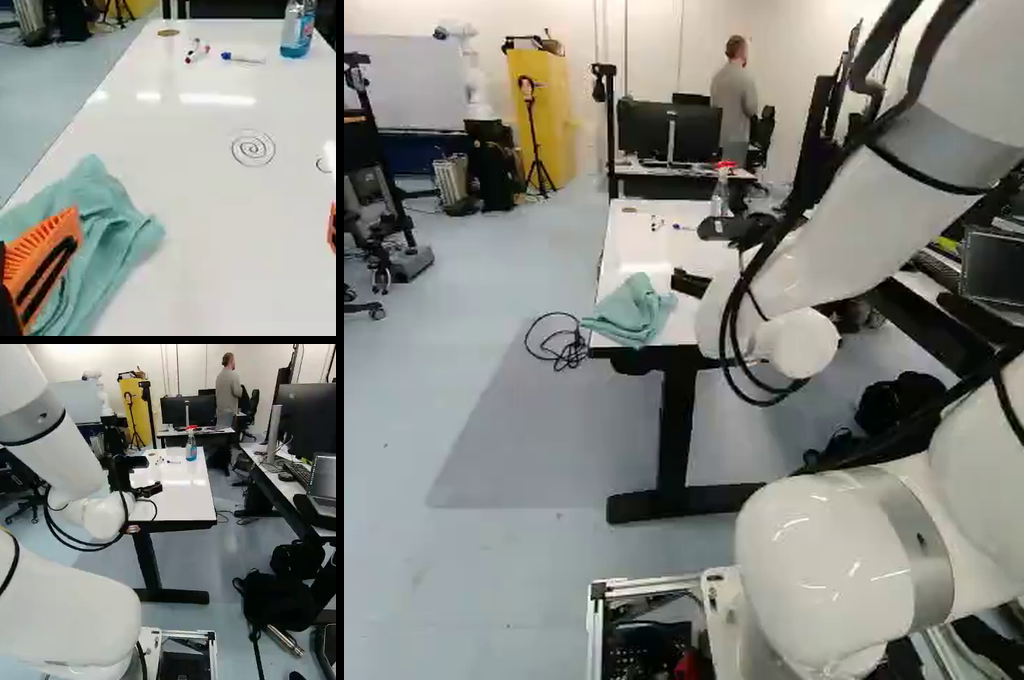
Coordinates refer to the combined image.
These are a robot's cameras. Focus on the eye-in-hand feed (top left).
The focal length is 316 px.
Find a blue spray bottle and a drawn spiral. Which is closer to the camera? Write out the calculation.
Blue spray bottle: at (298, 12), depth ≈ 79.2 cm
Drawn spiral: at (252, 149), depth ≈ 50.2 cm
Depths: 50.2 < 79.2
Answer: drawn spiral
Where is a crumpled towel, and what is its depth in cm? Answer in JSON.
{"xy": [108, 224], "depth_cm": 32.8}
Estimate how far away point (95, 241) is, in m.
0.306
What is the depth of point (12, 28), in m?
4.137
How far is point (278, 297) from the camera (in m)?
0.294
